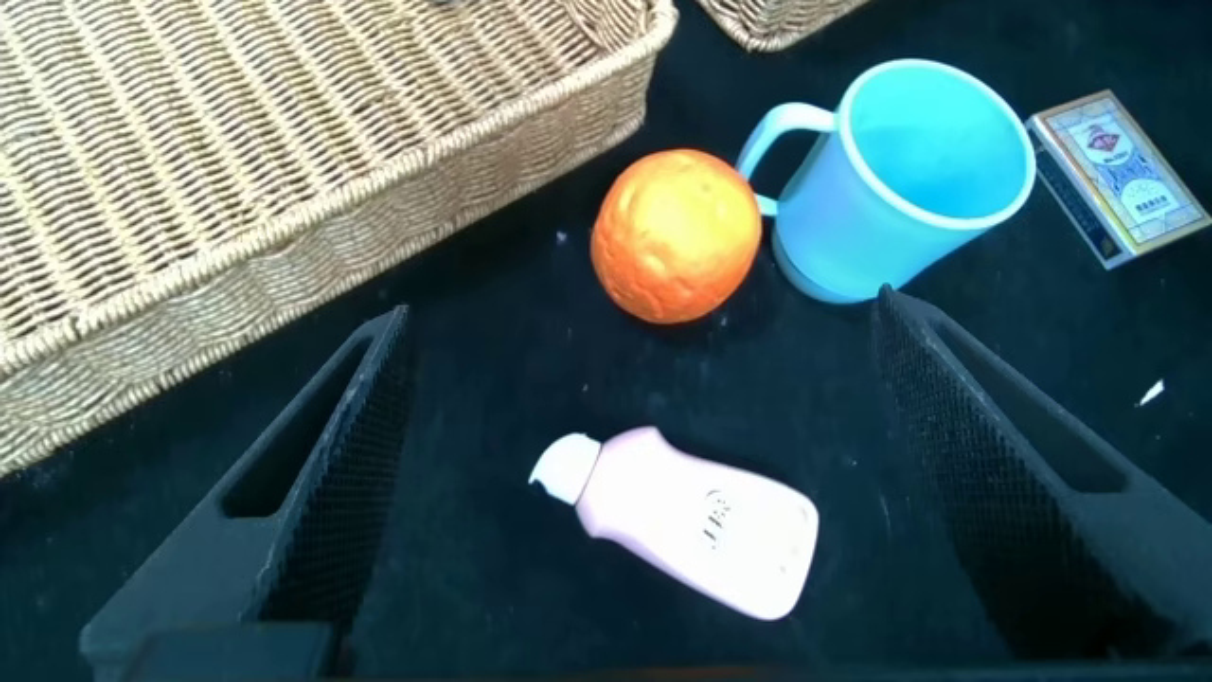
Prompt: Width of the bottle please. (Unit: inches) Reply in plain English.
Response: Somewhere near 2 in.

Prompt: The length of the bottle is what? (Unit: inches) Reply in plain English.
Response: It's about 4 in long.

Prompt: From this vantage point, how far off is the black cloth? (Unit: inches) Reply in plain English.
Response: It's 10 in away.

